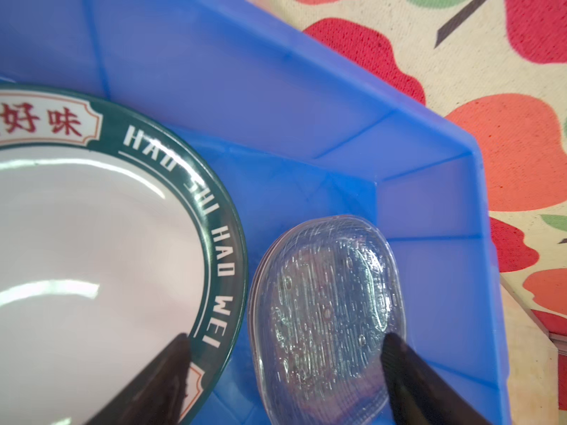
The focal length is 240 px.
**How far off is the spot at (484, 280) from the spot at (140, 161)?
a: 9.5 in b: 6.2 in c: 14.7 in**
a

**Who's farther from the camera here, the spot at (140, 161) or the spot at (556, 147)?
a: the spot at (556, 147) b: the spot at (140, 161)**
a

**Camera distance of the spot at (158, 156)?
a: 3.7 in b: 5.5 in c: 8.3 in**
b

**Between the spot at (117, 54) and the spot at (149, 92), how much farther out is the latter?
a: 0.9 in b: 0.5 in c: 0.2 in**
a

